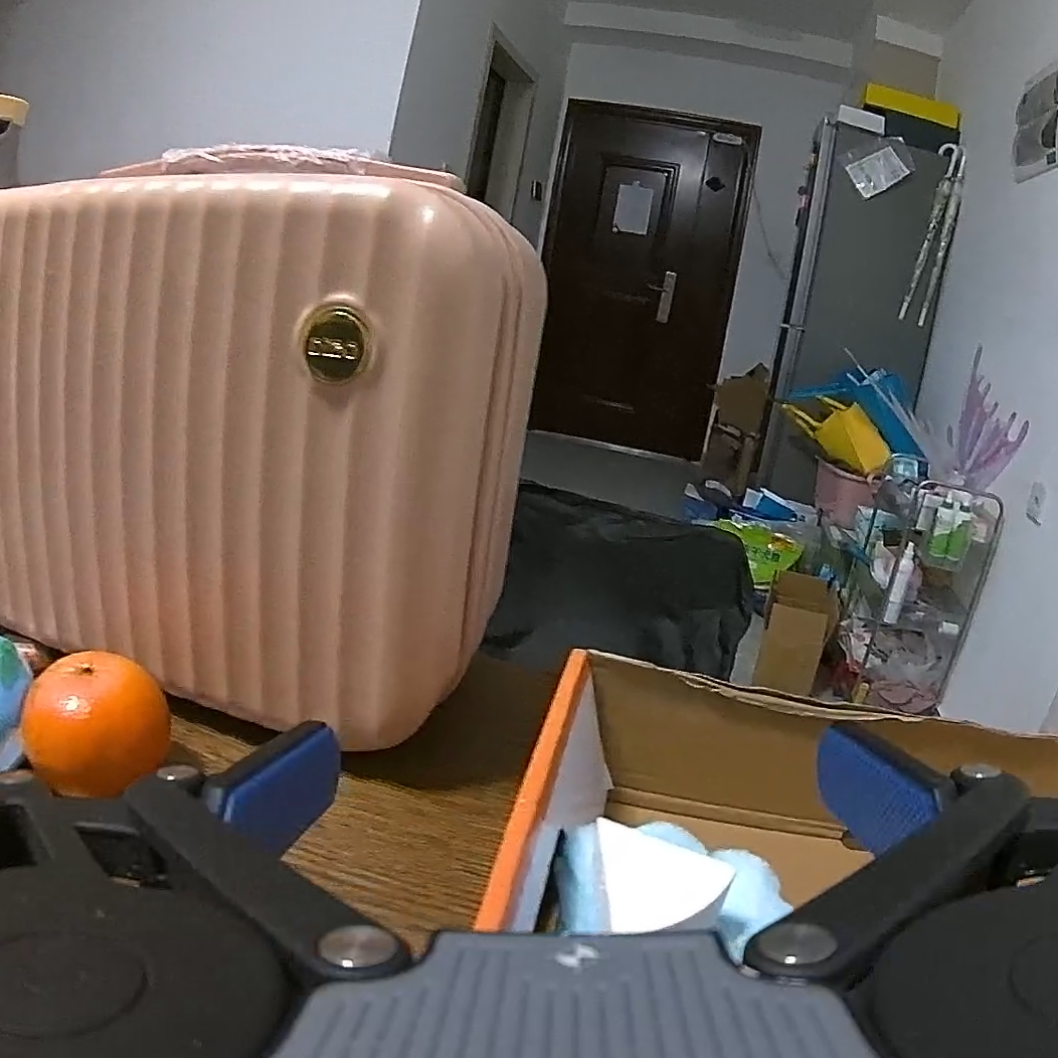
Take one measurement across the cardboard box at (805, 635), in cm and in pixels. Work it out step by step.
Actual size ≈ 17.5 cm
Endpoints: (765, 626), (828, 641)
Size in the image = √((828 - 765)² + (641 - 626)²) = 65 px
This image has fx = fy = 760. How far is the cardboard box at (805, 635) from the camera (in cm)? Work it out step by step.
Depth = focal length × actual size / size in the image = 760 × 17.5 / 65 = 204.6 cm
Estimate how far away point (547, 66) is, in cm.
366.2
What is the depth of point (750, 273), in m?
4.249
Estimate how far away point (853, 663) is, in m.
1.934
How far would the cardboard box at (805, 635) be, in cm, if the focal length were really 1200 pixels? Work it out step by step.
Depth = focal length × actual size / size in the image = 1200 × 17.5 / 65 = 323.1 cm
